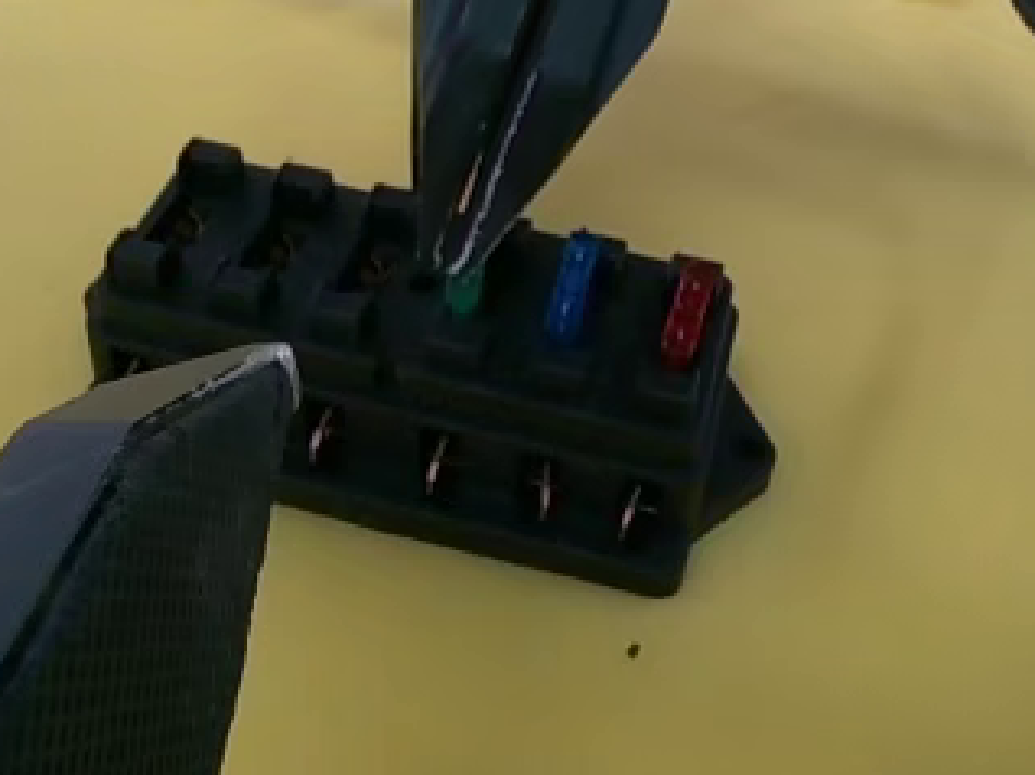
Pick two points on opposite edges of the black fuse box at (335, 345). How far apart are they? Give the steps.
True size ≈ 10.5 cm
Edges: (93, 286), (773, 452)
Size in the image = √((773 − 93)² + (452 − 286)²) = 700 px
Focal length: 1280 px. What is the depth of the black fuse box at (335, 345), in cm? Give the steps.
Distance = focal length × true size / size in the image = 1280 × 10.5 / 700 = 19.2 cm
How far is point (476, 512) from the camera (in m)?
0.184
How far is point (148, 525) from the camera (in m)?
0.072
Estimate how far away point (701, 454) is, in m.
0.179
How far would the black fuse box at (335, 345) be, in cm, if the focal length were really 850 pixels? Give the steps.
Distance = focal length × true size / size in the image = 850 × 10.5 / 700 = 12.8 cm
